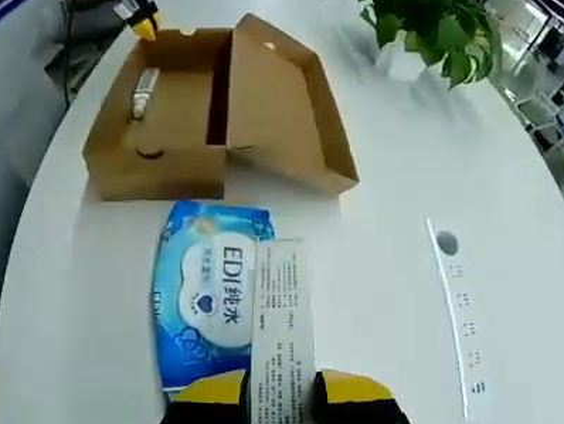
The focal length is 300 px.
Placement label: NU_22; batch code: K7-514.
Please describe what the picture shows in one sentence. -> A gripper with yellow-and-black fingers holds a white box covered in printed text above a white surface, with a blue packet, an open cardboard box and a green plant nearby.
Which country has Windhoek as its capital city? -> Windhoek is the capital city of Namibia.
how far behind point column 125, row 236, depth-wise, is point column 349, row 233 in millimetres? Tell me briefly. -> Point column 349, row 233 sits 55 millimeters further back.
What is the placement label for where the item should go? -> The placement label is NU_22.
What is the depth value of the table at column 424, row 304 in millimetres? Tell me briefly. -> The depth is 326 millimeters.
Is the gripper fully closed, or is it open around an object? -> The gripper is partly open, with its fingers on either side of a white printed box.
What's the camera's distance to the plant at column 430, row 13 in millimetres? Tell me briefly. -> About 430 millimeters.
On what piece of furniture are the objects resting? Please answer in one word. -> Table
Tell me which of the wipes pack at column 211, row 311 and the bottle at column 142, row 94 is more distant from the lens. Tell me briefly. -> The bottle, by depth.
